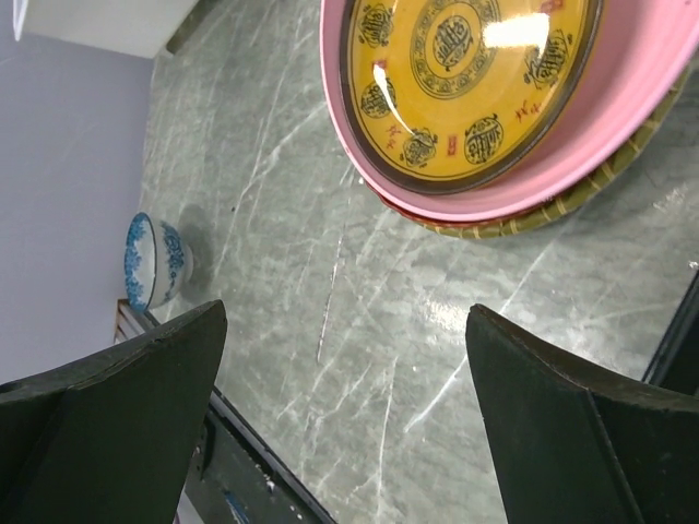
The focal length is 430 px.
- the pink plate seen at (x=647, y=37) L-R distance from jaws: 11 cm right
- the yellow patterned plate seen at (x=454, y=84) sideways correction: 5 cm right
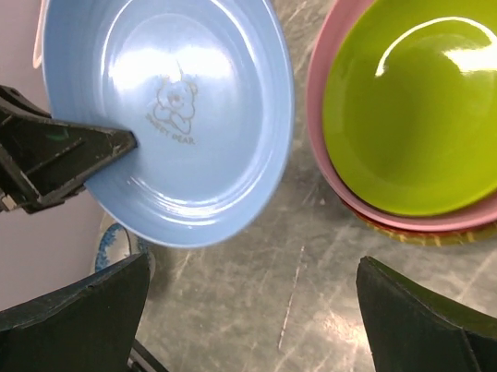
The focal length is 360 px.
- the green plate seen at (x=437, y=99) L-R distance from jaws: 11 cm right
- the blue plate seen at (x=191, y=74) sideways correction: 4 cm left
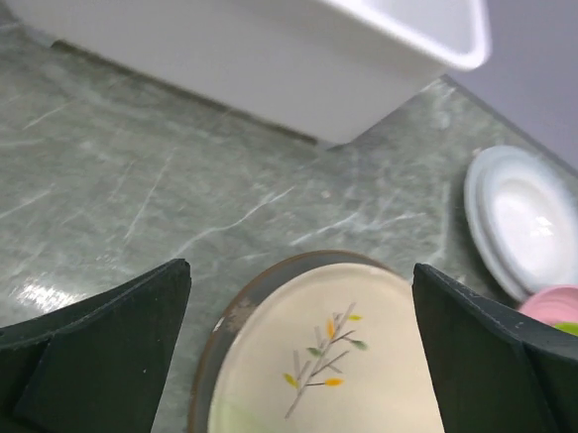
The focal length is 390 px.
- the pink plate seen at (x=567, y=303) L-R distance from jaws: 26 cm right
- the grey snowflake plate seen at (x=281, y=273) sideways correction: 2 cm left
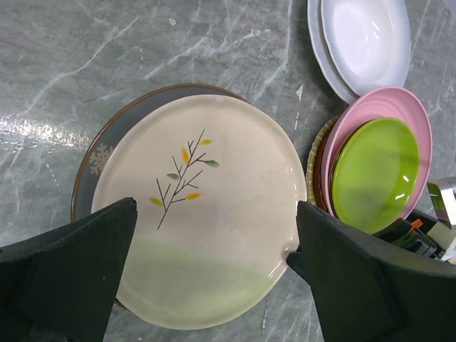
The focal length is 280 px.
- the grey snowflake plate seen at (x=144, y=105) L-R distance from jaws: 6 cm left
- the pink plate seen at (x=387, y=101) sideways correction: 21 cm right
